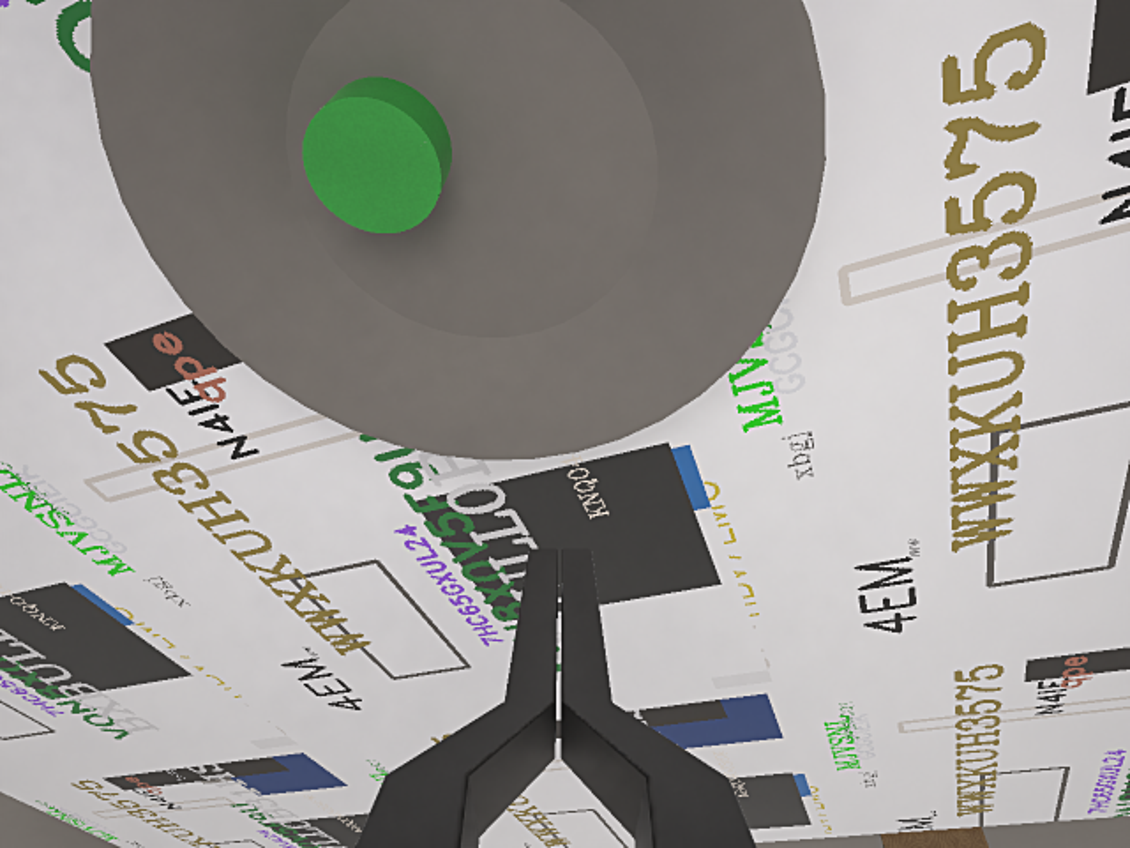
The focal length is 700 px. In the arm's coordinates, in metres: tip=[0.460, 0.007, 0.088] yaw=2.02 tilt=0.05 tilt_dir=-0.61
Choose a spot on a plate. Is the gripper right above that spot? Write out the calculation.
Plate: at (539, 232)
Going straight down, the gripper lands at: (580, 254)
Offset right in the picture ≈ -0.012 m
Offset up in the picture ≈ 0.006 m
Picture right, in the arm's axes = (cos(yaw), sin(yaw)) = (cos(2.02), sin(2.02)) = (-0.434, 0.901)
Picture up, in the arm's axes = (-sin(yaw), cos(yaw)) = (-0.901, -0.434)
Move = offset right * picture right + offset up * picture up = -0.012 * (-0.434, 0.901) + 0.006 * (-0.901, -0.434) = (0.000, -0.013) m
New position = tip + move = (0.460, 0.007) + (0.000, -0.013) = (0.460, -0.006) m
Length of the move = sqrt(0.000^2 + (-0.013)^2) = 0.013 m
Lined up (within 0.02 m)? 0.013 < 0.02, so yes
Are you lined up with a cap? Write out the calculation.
Cap: at (378, 154)
Going straight down, the gripper lands at: (580, 254)
Offset right in the picture ≈ -0.047 m
Offset up in the picture ≈ 0.032 m
Picture right, in the arm's axes = (cos(yaw), sin(yaw)) = (cos(2.02), sin(2.02)) = (-0.434, 0.901)
Picture up, in the arm's axes = (-sin(yaw), cos(yaw)) = (-0.901, -0.434)
Move = offset right * picture right + offset up * picture up = -0.047 * (-0.434, 0.901) + 0.032 * (-0.901, -0.434) = (-0.008, -0.056) m
New position = tip + move = (0.460, 0.007) + (-0.008, -0.056) = (0.452, -0.049) m
Length of the move = sqrt((-0.008)^2 + (-0.056)^2) = 0.057 m
Lined up (within 0.02 m)? 0.057 >= 0.02, so no
